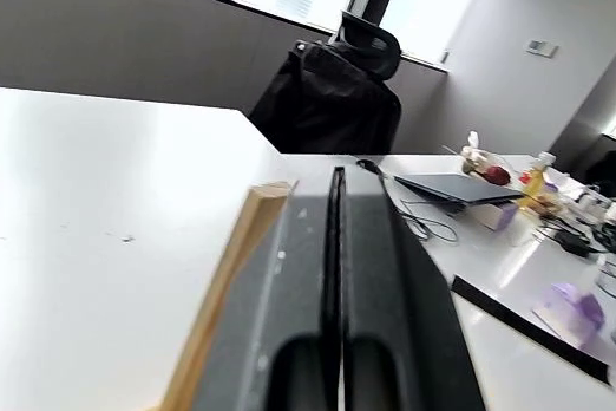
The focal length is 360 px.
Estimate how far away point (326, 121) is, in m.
1.08
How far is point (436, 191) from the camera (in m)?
0.90
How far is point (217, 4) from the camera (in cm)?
139.9
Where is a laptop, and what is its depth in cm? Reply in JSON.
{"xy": [458, 194], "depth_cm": 88.7}
